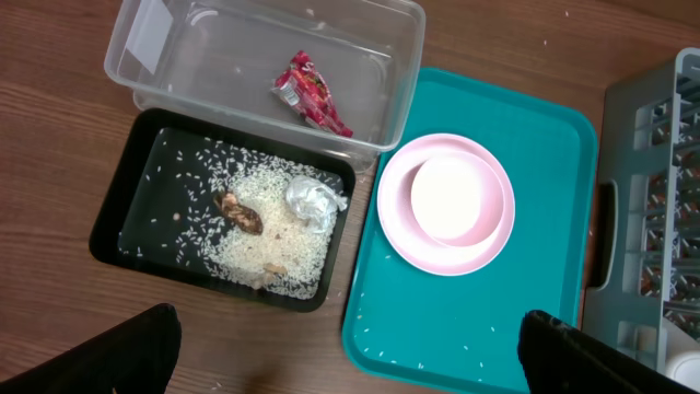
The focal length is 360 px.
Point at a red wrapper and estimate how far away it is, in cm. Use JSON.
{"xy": [302, 91], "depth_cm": 45.6}
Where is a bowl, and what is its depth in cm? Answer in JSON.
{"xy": [455, 189], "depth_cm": 47.4}
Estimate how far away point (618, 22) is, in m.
0.564
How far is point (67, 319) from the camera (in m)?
0.406
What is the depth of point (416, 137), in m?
0.490
